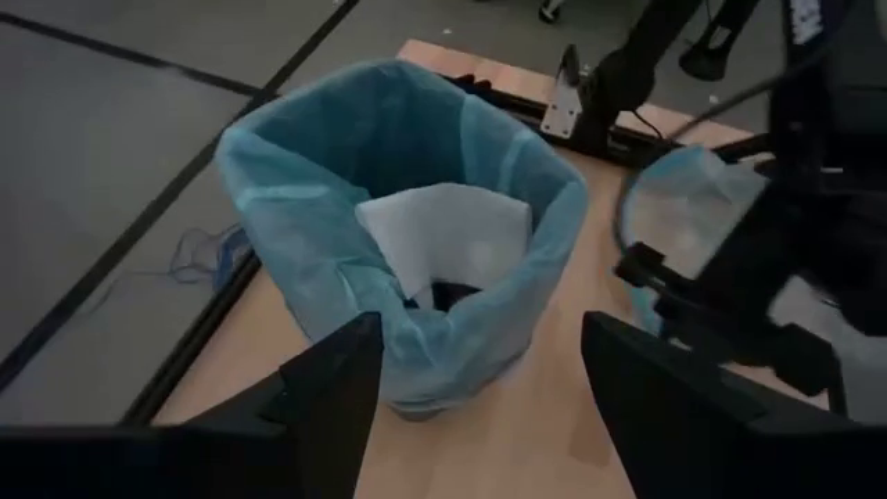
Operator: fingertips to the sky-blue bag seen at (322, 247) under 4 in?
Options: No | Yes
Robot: No
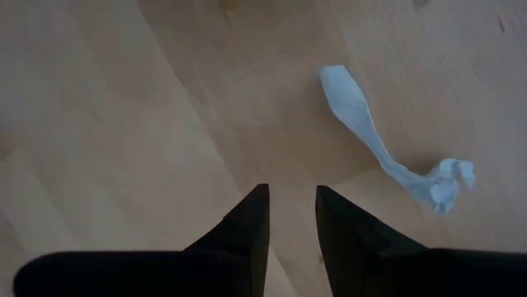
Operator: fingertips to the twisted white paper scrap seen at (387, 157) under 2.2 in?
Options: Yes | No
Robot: No
